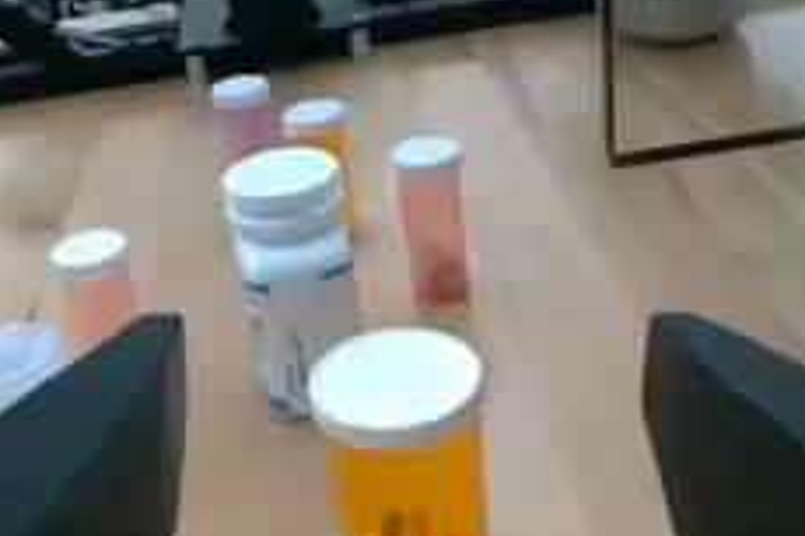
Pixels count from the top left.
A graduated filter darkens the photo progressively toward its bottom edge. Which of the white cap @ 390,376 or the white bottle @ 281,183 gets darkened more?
the white cap
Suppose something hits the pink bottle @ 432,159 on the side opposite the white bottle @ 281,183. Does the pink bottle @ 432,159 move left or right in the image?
left
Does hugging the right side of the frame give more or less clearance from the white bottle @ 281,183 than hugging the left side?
more
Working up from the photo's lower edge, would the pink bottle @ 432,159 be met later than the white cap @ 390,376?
yes
